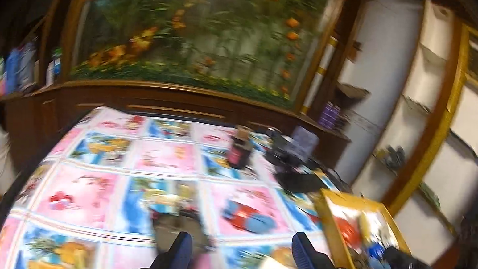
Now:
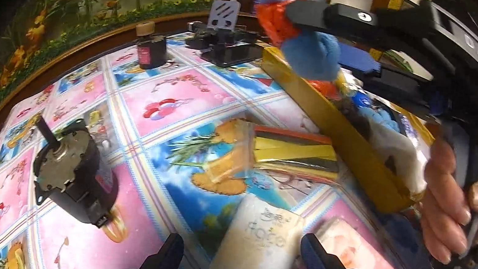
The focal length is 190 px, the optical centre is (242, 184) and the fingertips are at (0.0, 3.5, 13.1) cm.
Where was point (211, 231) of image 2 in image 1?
out of view
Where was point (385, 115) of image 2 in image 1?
[388, 268]
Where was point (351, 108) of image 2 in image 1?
[362, 262]
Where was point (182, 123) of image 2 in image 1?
[251, 238]
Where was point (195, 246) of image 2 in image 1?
out of view
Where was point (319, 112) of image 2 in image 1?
[339, 257]
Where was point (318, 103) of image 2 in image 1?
[340, 250]
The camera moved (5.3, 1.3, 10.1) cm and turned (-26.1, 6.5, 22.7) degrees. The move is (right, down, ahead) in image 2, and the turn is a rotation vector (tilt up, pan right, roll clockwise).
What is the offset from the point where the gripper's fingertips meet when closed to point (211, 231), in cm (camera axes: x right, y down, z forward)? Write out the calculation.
Match in image 1: out of view, so can't triangulate
Estimated depth ≈ 13.7 cm
Right of the camera = (x - centre x) × depth / focal length = (211 - 242) × 13.7 / 190 = -2.2 cm
Down from the camera = (y - centre y) × depth / focal length = (231 - 184) × 13.7 / 190 = 3.4 cm
Offset = (right, down, depth) - fingertips = (-2.2, 3.4, 13.7) - (0.0, 3.5, 13.1) = (-2.2, -0.1, 0.6) cm
Would the fingertips close on that exact spot? maybe
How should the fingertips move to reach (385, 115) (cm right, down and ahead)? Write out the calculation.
Match in image 1: (388, 268)
Lens distortion: too large to triangulate
Estimated depth ≈ 19.2 cm
Right of the camera ≈ 19.8 cm
Down from the camera ≈ -9.5 cm
Offset = (right, down, depth) - fingertips = (19.8, -9.5, 19.2) - (0.0, 3.5, 13.1) = (19.8, -13.0, 6.1) cm
Would the fingertips close on that exact spot? no
